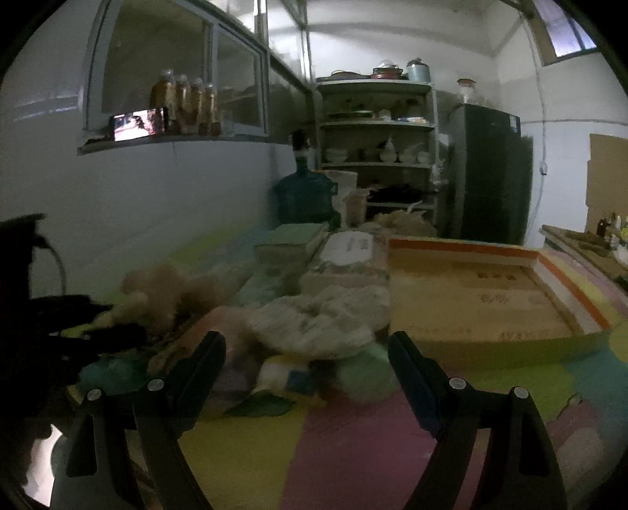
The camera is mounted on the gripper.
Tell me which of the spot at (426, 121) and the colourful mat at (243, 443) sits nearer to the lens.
the colourful mat at (243, 443)
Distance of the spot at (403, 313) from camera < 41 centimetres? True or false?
true
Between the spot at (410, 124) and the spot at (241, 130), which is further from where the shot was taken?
the spot at (410, 124)
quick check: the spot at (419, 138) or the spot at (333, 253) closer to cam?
the spot at (333, 253)
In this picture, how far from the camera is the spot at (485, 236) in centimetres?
158 centimetres
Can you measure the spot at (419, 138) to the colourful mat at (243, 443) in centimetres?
230 centimetres
